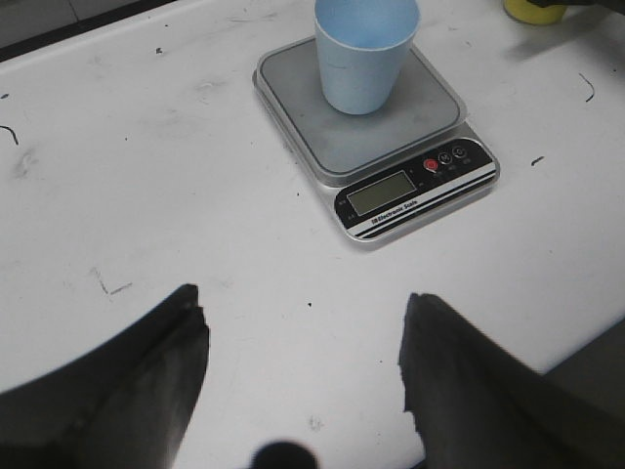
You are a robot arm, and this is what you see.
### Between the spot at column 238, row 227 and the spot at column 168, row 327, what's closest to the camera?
The spot at column 168, row 327 is closest.

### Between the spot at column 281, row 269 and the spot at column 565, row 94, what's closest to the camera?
The spot at column 281, row 269 is closest.

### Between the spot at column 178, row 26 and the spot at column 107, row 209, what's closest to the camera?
The spot at column 107, row 209 is closest.

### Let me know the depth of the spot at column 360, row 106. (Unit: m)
I'd say 0.384 meters.

